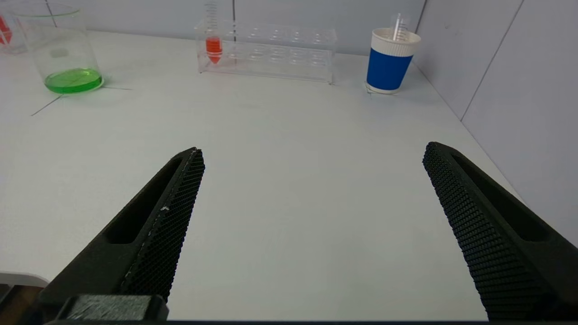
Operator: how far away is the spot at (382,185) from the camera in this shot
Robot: 12.8 inches
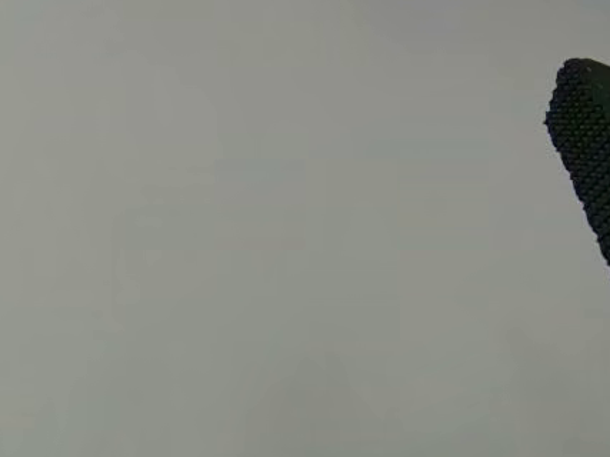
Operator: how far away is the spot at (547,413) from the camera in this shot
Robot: 11.2 inches
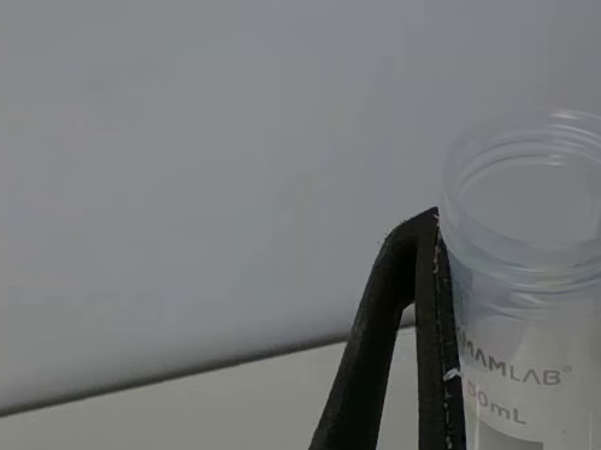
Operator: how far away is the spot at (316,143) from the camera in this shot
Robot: 13.9 inches
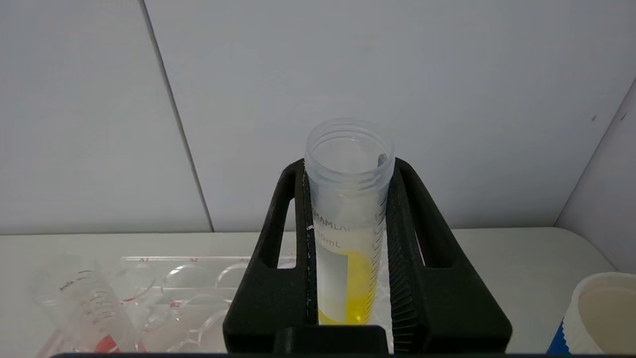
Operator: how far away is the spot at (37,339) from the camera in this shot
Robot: 10.3 inches
